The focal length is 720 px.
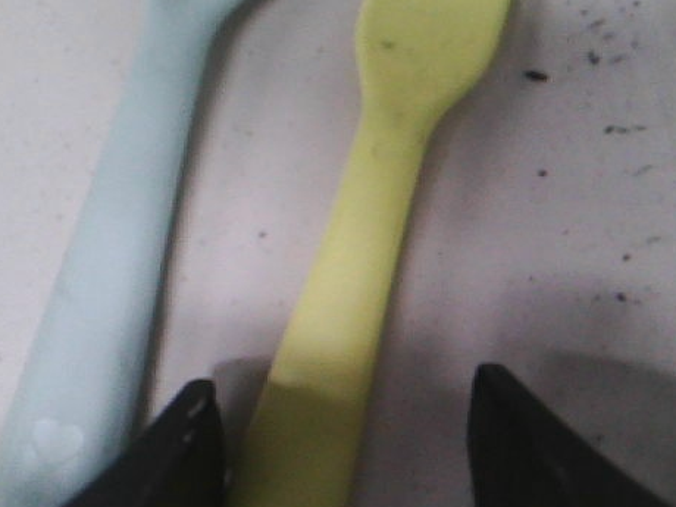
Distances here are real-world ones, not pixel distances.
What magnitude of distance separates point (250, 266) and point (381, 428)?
3.7 centimetres

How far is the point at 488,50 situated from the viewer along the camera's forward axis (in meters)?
0.128

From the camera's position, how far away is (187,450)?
92mm

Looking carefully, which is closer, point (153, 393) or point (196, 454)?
point (196, 454)

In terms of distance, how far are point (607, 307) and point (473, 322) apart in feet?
0.081

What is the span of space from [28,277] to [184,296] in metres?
0.028

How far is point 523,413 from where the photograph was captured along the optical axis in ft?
0.316

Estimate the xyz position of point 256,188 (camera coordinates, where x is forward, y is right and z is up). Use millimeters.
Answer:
(133, -15, 12)

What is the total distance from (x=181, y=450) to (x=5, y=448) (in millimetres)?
51

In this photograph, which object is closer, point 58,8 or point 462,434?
point 462,434

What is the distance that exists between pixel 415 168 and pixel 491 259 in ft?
0.076

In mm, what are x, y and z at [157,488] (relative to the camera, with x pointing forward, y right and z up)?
(83, -20, -26)

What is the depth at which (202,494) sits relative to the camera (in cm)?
8.5

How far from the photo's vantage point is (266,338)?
0.132 m

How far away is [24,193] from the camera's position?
132 millimetres

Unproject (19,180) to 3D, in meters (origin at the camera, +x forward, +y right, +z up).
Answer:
(0.132, -0.058, 0.013)

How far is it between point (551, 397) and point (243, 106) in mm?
78

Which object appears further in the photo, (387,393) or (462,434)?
(387,393)

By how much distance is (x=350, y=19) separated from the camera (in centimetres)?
13.4

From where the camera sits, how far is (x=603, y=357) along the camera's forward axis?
13.2cm

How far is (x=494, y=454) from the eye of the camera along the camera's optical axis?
3.51 inches
